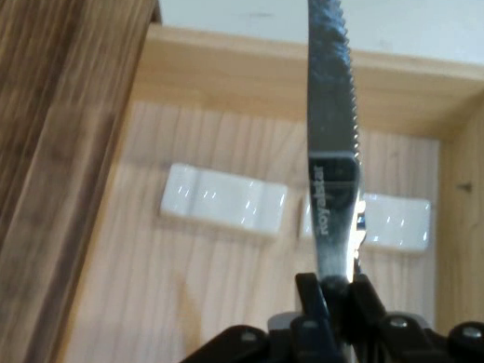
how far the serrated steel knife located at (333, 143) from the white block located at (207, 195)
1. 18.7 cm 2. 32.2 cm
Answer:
2.
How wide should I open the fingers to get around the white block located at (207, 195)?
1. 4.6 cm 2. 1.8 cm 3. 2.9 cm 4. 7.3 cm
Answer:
1.
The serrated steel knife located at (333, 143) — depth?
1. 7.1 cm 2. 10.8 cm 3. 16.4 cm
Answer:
3.
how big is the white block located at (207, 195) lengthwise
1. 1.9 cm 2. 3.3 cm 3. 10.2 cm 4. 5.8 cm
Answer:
3.
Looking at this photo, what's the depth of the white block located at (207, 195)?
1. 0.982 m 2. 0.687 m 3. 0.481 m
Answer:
3.
